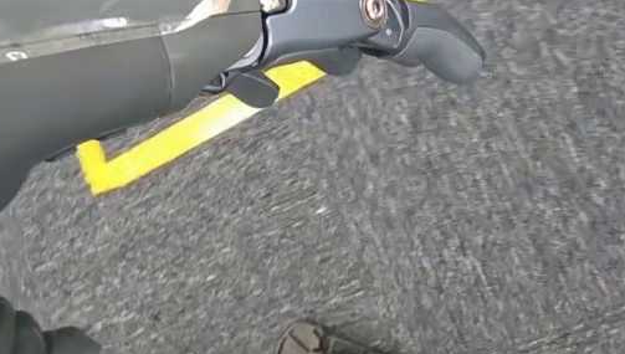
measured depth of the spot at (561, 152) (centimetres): 31.5
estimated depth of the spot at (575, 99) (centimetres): 31.2
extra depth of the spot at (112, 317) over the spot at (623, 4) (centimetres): 11.4
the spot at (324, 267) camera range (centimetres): 36.3
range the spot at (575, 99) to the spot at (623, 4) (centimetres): 6.0
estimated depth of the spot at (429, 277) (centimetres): 34.0
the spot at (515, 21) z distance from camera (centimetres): 32.3
